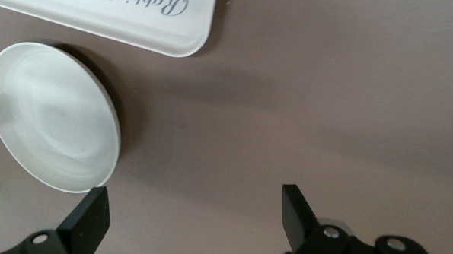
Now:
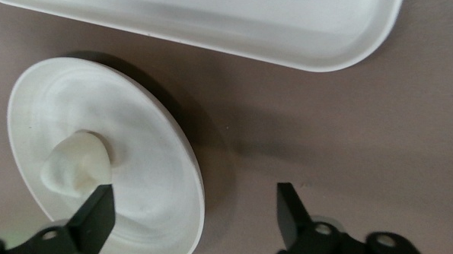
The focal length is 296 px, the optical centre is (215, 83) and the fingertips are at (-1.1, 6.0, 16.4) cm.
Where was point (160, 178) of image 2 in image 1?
[95, 127]
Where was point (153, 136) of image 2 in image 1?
[90, 98]
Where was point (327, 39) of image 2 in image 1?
[183, 39]
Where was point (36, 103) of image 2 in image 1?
[8, 74]
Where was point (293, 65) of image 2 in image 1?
[166, 53]
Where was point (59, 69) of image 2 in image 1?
[26, 50]
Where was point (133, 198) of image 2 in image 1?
[77, 143]
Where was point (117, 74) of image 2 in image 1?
[67, 56]
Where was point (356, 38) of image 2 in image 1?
[196, 39]
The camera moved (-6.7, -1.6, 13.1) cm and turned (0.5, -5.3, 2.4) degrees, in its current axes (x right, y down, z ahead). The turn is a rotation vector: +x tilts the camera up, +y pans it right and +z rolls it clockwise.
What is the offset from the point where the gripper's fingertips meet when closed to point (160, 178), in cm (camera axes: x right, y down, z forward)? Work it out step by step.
In image 1: (95, 127)
Lens distortion: small
Corrected for the turn = (95, 127) rotated by (-0.5, 5.3, -2.4) degrees = (128, 132)
Shift in y = 132 - 178 = -46 px
Pixels from centre = 132 - 83 = 49 px
Depth = (focal length × move down - pixels from centre × move ahead) / shift = (296 × (-1.6) - 49 × 13.1) / (-46) = (-473.6 - 641.9) / (-46) = -1115.5 / (-46) = 24.2 cm
Right of the camera = (x - centre x) × depth / focal length = (160 - 215) × 24.2 / 296 = -4.5 cm
Down from the camera = (y - centre y) × depth / focal length = (178 - 83) × 24.2 / 296 = 7.8 cm
Offset = (right, down, depth) - fingertips = (-4.5, 7.8, 24.2) - (-1.1, 6.0, 16.4) = (-3.4, 1.8, 7.8) cm
Between the fingers? no
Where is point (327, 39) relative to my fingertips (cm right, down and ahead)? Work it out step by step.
In image 1: (183, 39)
Lens distortion: small
Corrected for the turn = (183, 39) rotated by (-0.5, 5.3, -2.4) degrees = (209, 43)
Shift in x = 209 - 327 = -118 px
Pixels from centre = 209 - 215 = -6 px
Depth = (focal length × move right - pixels from centre × move ahead) / shift = (296 × (-6.7) - (-6) × 13.1) / (-118) = (-1983.2 - (-78.6)) / (-118) = -1904.6 / (-118) = 16.1 cm
Right of the camera = (x - centre x) × depth / focal length = (327 - 215) × 16.1 / 296 = 6.1 cm
Down from the camera = (y - centre y) × depth / focal length = (39 - 83) × 16.1 / 296 = -2.4 cm
Offset = (right, down, depth) - fingertips = (6.1, -2.4, 16.1) - (-1.1, 6.0, 16.4) = (7.2, -8.4, -0.3) cm
Between the fingers? no
